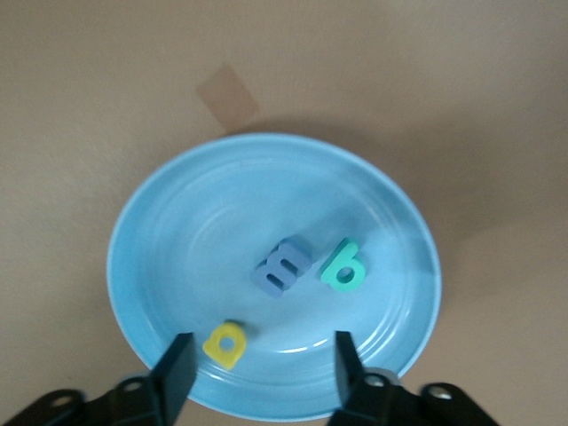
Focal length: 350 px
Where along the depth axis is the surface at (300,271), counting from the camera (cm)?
The camera is 21.9 centimetres from the surface at (300,271).
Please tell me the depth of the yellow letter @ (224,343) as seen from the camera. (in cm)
The camera is 24.3 centimetres from the yellow letter @ (224,343).
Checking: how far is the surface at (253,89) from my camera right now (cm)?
Estimated at 18.6 centimetres.
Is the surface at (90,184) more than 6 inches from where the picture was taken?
yes
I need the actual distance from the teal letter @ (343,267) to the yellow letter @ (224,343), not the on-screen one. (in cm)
Approximately 10.2 centimetres.
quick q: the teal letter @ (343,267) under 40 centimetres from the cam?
yes
